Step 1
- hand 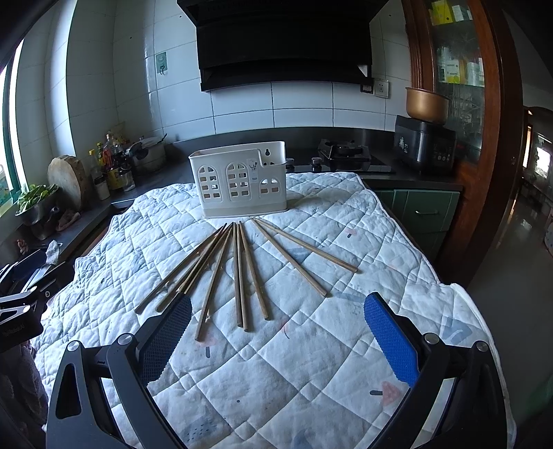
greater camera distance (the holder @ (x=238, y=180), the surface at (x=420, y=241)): The surface at (x=420, y=241)
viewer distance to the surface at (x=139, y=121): 968 mm
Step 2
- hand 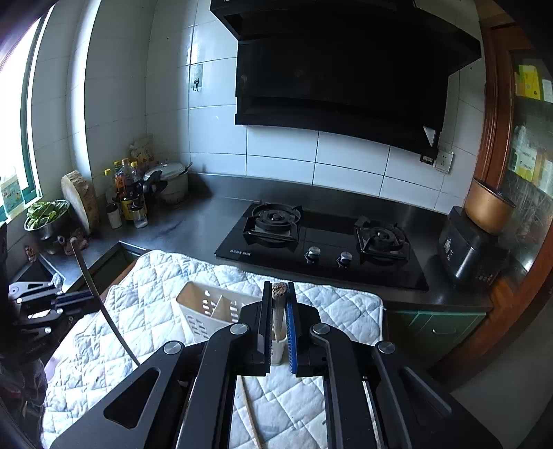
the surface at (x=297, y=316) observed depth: 88 mm
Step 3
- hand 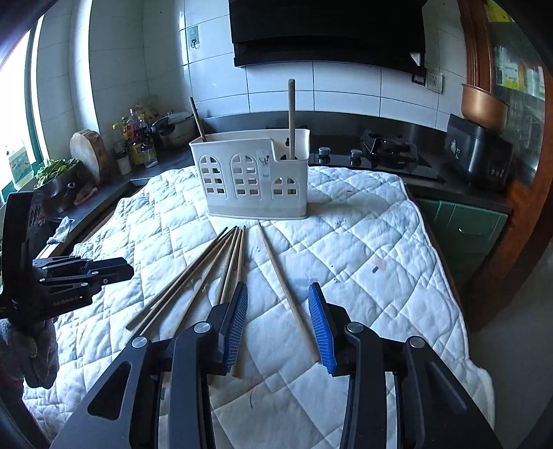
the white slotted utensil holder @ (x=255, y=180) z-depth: 328 mm
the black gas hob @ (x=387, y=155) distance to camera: 667 mm
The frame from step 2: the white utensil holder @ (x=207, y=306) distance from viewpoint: 388 mm
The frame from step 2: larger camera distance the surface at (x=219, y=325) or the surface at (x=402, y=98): The surface at (x=402, y=98)
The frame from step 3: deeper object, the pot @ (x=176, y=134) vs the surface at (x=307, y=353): The pot @ (x=176, y=134)
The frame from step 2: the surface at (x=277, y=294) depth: 110 mm
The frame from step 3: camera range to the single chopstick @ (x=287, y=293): 243 mm
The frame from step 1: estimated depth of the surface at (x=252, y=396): 162 mm
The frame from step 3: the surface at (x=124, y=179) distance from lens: 728 mm
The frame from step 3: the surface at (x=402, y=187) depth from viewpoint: 440 mm
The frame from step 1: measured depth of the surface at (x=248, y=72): 824 mm
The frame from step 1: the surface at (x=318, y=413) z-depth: 143 mm
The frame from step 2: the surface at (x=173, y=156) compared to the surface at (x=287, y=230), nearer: The surface at (x=287, y=230)
